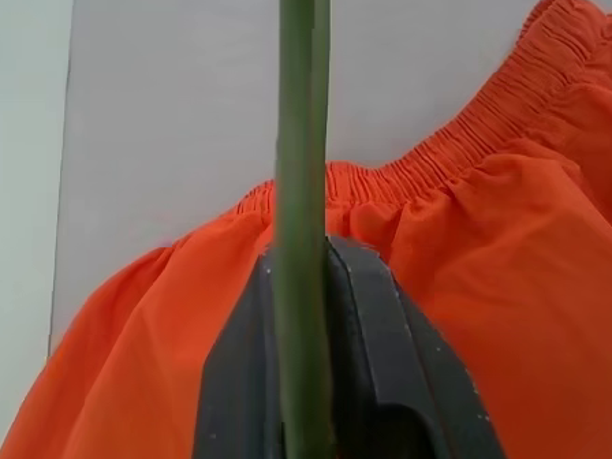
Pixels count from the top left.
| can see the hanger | No. |
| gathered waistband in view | Yes. |
